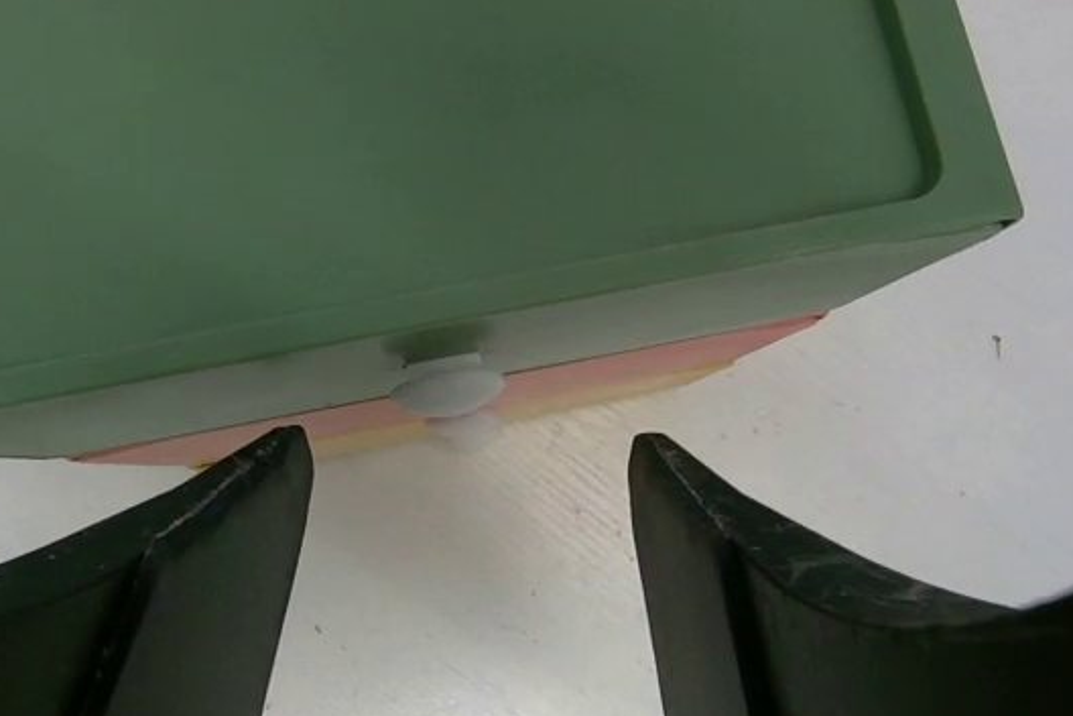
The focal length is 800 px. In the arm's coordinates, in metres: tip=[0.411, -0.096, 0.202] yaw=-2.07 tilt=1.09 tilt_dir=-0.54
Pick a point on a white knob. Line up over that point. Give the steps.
White knob: at (444, 387)
Where the gripper would land: (454, 492)
Gap right in the picture ≈ -0.004 m
Gap up in the picture ≈ 0.011 m
Picture right, in the arm's axes = (cos(yaw), sin(yaw)) = (cos(-2.07), sin(-2.07)) = (-0.479, -0.878)
Picture up, in the arm's axes = (-sin(yaw), cos(yaw)) = (0.878, -0.479)
Move = gap right * picture right + gap up * picture up = -0.004 * (-0.479, -0.878) + 0.011 * (0.878, -0.479) = (0.012, -0.002) m
New position = tip + move = (0.411, -0.096) + (0.012, -0.002) = (0.423, -0.098) m
Distance to move = sqrt(0.012^2 + (-0.002)^2) = 0.012 m
Lined up before moving (within 0.02 m)? 0.012 < 0.02, so yes
